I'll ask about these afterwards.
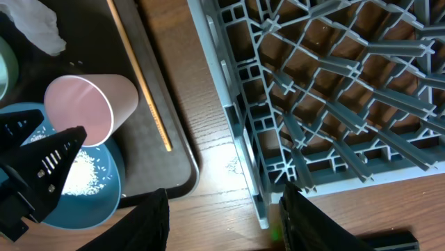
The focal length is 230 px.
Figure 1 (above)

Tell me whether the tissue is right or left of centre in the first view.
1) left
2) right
1
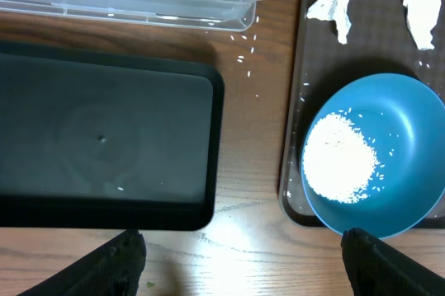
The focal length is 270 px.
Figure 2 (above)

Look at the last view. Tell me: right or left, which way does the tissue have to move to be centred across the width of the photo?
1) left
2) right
1
